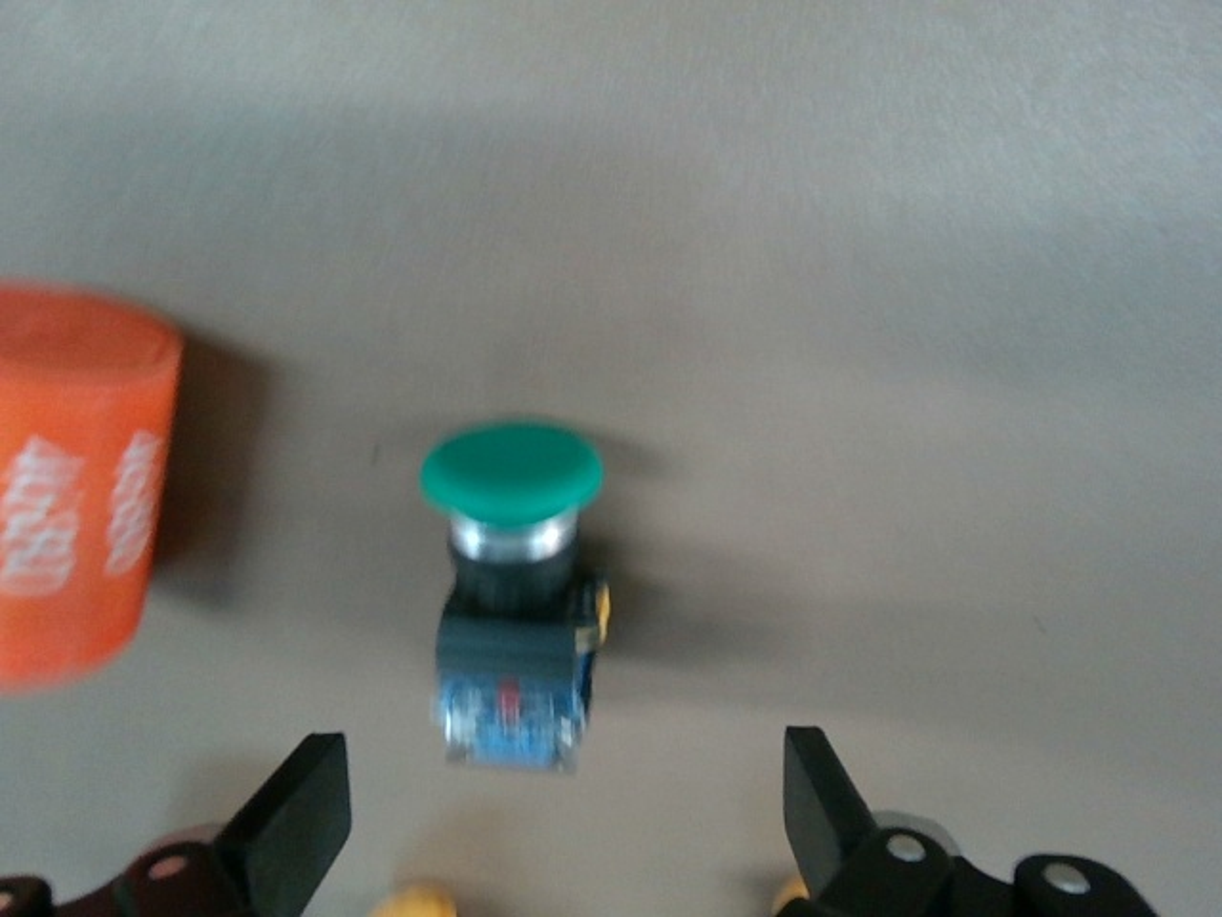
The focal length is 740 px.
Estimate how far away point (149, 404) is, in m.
0.158
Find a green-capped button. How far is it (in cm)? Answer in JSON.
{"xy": [506, 476], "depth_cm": 15.9}
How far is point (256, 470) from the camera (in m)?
0.187
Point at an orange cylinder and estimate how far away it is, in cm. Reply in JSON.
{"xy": [90, 362], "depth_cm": 15.2}
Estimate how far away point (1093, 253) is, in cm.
14.9
